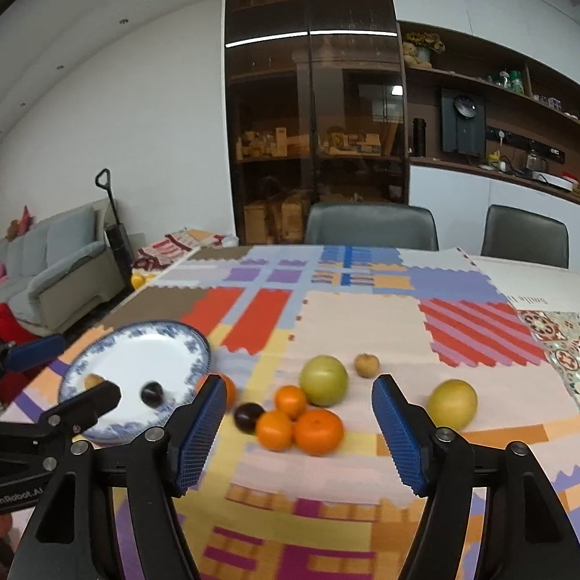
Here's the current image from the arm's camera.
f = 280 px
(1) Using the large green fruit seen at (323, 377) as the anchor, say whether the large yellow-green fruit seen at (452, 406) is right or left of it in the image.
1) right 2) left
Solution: 1
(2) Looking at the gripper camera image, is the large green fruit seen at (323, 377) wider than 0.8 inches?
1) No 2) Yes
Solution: 2
